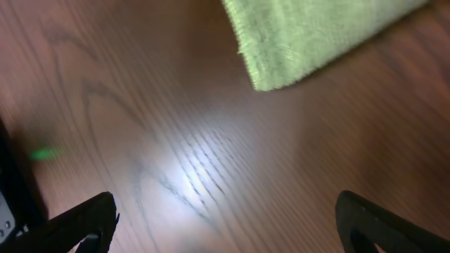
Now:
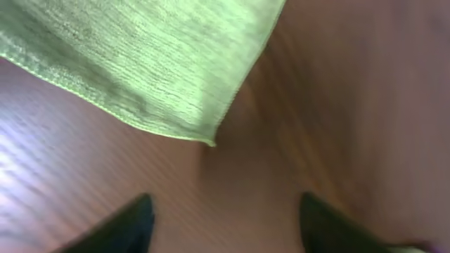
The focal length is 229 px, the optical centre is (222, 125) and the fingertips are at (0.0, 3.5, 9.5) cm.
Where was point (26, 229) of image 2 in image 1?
[213, 218]
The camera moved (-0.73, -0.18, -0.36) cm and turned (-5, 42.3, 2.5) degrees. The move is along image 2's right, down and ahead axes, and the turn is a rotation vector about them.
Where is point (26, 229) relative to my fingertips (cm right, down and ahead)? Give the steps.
Same point in image 1: (213, 218)
Lens distortion: small, but the shift is too small to rely on once the turn is undone
Depth ≈ 15.2 cm
Right of the camera ≈ -13.2 cm
Down from the camera ≈ 7.0 cm
Offset = (right, down, depth) − fingertips = (-13.2, 7.0, 15.2) − (0.0, 3.5, 9.5) = (-13.2, 3.5, 5.7) cm
Is that point where the fingertips would close? no
